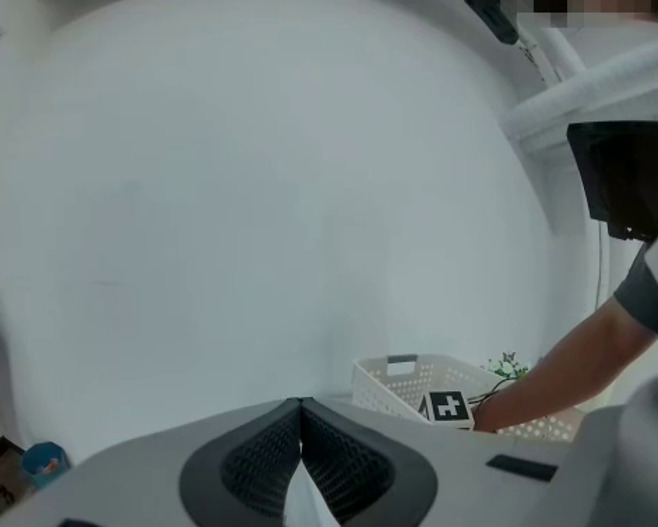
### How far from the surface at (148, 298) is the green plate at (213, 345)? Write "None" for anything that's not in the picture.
None

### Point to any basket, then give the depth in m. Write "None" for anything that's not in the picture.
(404, 375), 0.412 metres

